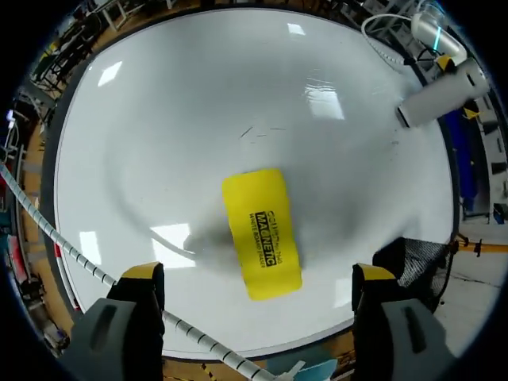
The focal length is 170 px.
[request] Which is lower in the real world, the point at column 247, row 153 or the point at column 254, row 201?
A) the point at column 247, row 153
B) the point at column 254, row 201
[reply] A) the point at column 247, row 153
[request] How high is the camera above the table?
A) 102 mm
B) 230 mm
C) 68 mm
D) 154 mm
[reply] D) 154 mm
